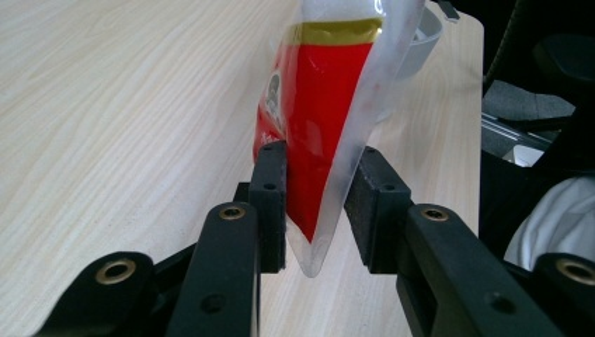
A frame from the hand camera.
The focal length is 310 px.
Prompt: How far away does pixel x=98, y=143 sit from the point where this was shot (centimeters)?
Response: 25.4 centimeters

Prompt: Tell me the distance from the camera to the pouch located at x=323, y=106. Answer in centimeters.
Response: 9.3 centimeters

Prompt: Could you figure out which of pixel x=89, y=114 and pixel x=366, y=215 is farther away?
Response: pixel x=89, y=114

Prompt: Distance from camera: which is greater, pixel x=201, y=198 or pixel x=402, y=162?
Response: pixel x=402, y=162

